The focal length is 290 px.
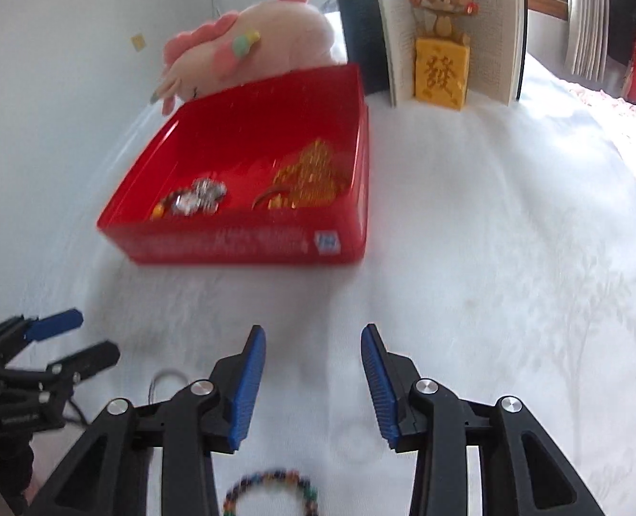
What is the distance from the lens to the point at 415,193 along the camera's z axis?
0.789ft

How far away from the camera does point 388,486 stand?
5.00 inches

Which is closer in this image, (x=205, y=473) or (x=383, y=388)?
(x=205, y=473)

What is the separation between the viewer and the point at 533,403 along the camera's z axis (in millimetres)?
128

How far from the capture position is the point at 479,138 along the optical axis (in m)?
0.266

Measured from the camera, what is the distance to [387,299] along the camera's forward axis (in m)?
0.195

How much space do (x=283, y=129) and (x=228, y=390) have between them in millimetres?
342

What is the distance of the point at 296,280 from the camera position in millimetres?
221

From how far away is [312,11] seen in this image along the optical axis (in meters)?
0.328

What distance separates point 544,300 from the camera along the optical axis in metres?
0.161

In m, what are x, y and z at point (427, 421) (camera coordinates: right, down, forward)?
(0.029, 0.043, 0.065)

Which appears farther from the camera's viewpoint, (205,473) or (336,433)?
(336,433)

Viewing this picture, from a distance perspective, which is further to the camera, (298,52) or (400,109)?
(298,52)

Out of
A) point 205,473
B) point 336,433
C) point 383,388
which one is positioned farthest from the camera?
point 336,433

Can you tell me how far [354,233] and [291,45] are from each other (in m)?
0.342

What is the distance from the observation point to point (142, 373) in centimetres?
20.4

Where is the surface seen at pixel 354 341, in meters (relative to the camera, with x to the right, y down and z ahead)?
(0.024, 0.054, 0.185)

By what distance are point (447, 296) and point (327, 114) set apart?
10.82 inches

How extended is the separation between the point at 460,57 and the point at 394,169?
0.181 meters

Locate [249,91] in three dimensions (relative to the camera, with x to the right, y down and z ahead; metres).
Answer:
(-0.088, -0.215, 0.326)

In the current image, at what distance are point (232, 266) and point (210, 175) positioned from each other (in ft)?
0.501

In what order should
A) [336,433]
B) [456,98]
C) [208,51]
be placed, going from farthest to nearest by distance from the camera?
[208,51]
[456,98]
[336,433]

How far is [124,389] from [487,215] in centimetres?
34.7
